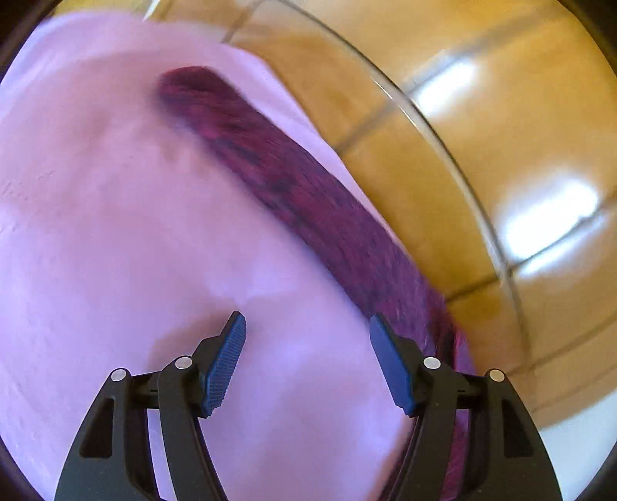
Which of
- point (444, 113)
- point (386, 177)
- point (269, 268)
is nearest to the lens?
point (269, 268)

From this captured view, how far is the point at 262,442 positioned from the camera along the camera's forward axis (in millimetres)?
93

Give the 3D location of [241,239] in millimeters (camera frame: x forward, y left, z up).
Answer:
(145, 41, 11)

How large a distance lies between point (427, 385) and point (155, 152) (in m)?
0.19

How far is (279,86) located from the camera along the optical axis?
1.066ft

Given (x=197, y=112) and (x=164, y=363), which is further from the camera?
(x=197, y=112)

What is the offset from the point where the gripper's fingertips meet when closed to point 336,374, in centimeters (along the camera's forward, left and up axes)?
(1.8, -2.1, -4.6)

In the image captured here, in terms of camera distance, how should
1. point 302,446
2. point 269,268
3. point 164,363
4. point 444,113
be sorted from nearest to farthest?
point 164,363
point 302,446
point 269,268
point 444,113

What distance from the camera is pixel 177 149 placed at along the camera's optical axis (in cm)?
13.5

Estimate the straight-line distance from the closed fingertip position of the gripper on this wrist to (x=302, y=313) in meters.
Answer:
0.02

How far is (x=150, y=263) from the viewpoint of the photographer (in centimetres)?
9.8

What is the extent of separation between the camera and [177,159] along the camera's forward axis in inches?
5.21

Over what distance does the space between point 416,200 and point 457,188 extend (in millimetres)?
81

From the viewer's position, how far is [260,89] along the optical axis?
26.8 centimetres

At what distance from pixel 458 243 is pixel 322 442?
40.8 cm

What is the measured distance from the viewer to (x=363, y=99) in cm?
32.4

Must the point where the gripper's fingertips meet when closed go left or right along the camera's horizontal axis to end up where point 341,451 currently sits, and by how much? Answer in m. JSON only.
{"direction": "right", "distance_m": 0.023}

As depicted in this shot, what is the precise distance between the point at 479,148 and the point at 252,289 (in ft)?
1.30

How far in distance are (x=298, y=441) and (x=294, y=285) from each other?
0.334 ft

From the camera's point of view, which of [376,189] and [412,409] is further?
[376,189]

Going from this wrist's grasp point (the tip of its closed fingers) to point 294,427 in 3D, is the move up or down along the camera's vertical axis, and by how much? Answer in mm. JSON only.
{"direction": "down", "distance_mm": 62}

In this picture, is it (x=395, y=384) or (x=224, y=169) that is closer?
(x=395, y=384)

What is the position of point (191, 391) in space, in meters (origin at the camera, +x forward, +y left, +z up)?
(0.062, 0.038, -0.044)

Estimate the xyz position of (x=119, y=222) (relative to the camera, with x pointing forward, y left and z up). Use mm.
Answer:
(92, 96, 18)

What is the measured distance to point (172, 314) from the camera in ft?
0.32

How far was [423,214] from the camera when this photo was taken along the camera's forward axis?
386mm

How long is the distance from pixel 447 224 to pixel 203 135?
40.2 centimetres
